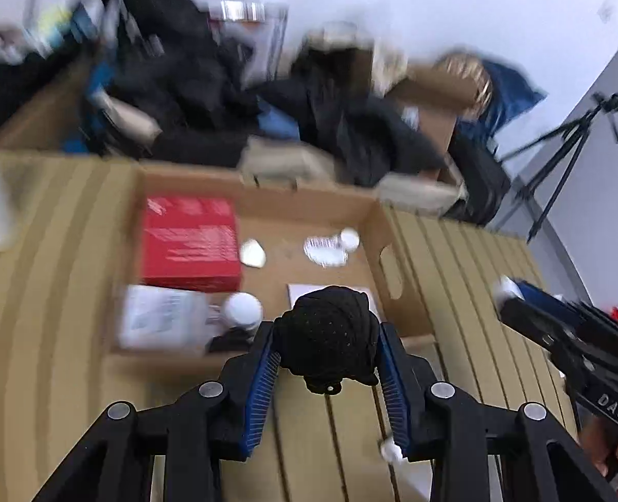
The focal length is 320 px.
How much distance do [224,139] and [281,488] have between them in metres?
0.478

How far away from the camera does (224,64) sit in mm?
629

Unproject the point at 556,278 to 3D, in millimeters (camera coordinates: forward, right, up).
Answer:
(1762, 1765, -198)

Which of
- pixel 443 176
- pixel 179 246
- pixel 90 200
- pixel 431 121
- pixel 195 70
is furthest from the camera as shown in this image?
pixel 443 176

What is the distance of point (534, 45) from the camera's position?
72.7cm

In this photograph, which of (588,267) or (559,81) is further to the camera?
(588,267)

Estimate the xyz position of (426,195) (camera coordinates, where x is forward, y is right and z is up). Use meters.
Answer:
(0.596, 0.233, 0.110)

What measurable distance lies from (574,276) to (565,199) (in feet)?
1.974

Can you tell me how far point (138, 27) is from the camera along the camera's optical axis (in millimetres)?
469

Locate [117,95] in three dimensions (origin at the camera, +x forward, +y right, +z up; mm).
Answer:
(423, -333, 263)

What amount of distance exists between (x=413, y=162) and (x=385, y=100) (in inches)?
4.71

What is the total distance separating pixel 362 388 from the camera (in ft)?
1.072

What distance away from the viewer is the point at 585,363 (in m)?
0.108

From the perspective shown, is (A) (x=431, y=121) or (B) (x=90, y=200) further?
(A) (x=431, y=121)

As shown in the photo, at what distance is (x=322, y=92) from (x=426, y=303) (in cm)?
51.1

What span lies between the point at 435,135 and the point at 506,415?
27.96 inches

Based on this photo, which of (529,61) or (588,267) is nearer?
(529,61)

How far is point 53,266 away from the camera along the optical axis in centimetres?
27.2

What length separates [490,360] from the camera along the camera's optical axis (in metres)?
0.416

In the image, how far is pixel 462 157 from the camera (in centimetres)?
68.7

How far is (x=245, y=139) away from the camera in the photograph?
0.485 metres

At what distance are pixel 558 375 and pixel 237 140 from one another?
747 millimetres

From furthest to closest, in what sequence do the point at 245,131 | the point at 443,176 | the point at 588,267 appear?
the point at 588,267 → the point at 443,176 → the point at 245,131
